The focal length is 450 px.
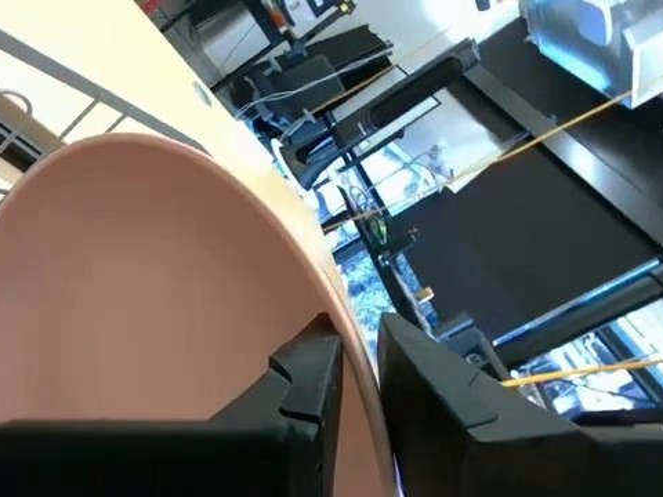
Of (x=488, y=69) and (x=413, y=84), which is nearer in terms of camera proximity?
(x=413, y=84)

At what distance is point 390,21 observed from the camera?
3838mm

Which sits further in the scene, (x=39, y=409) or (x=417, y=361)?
(x=39, y=409)

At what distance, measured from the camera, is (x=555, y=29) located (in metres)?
3.334

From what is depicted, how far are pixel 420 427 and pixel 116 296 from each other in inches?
4.66

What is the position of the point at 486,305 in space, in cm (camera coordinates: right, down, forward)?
(100.8, 37.4, 296.3)

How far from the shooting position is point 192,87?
1.064 metres

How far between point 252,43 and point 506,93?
6.714 ft

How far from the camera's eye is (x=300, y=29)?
3000 millimetres

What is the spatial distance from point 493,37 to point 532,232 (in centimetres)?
187.4

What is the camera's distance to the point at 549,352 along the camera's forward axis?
85.8cm

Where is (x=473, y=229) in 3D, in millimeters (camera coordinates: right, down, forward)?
(1000, -132, 3234)

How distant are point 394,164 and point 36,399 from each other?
12.094ft

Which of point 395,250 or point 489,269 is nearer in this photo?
point 395,250

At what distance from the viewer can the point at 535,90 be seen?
354.5 cm

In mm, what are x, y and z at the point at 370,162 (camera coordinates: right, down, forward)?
(324, -726, 3793)

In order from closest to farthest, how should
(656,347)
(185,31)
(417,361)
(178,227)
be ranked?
(417,361) < (178,227) < (656,347) < (185,31)

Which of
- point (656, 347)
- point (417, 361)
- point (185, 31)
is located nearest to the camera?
point (417, 361)

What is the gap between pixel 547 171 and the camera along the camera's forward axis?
128.19 inches

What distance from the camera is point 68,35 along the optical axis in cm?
60.8

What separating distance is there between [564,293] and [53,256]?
3127 millimetres

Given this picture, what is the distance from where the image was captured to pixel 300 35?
9.878ft

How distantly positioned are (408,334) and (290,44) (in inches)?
129.79
